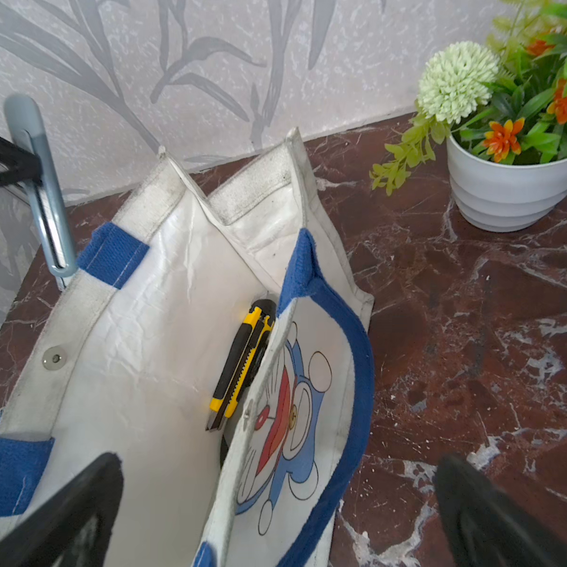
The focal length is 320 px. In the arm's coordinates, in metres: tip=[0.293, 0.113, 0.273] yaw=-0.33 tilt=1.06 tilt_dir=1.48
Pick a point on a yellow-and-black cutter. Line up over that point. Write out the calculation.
Yellow-and-black cutter: pixel (240, 367)
Spot straight below the gripper: (381, 486)
Error right in the image ~ -0.137 m
Error up in the image ~ 0.111 m
Image right, in the arm's axes = (cos(yaw), sin(yaw)) = (cos(-0.33), sin(-0.33)) = (0.946, -0.324)
Image up, in the arm's axes = (-sin(yaw), cos(yaw)) = (0.324, 0.946)
Move = error right * image right + error up * image up = -0.137 * (0.946, -0.324) + 0.111 * (0.324, 0.946) = (-0.094, 0.149) m
Goal = tip + move = (0.293, 0.113) + (-0.094, 0.149) = (0.199, 0.262) m
Length of the move = sqrt((-0.094)**2 + 0.149**2) = 0.176 m
Already lined up (within 0.02 m)? 0.176 >= 0.02, so no
